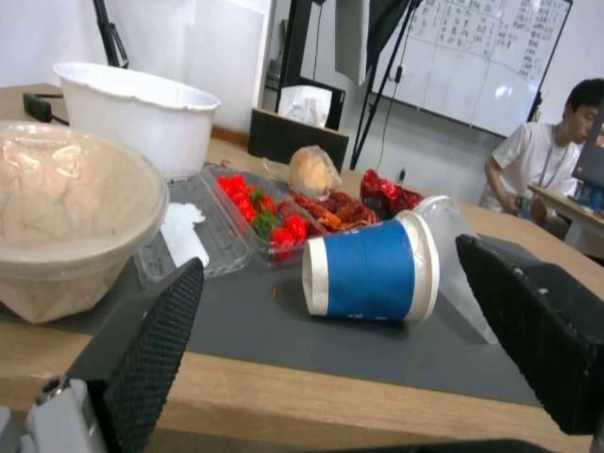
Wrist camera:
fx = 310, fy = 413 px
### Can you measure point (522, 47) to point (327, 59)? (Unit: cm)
156.5 cm.

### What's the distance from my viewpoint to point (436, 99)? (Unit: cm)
247.3 cm.

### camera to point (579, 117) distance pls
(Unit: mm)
1614 mm.

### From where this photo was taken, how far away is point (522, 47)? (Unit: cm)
241.2 cm.

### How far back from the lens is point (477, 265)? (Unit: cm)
10.1 cm.

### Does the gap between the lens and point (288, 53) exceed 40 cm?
Yes.

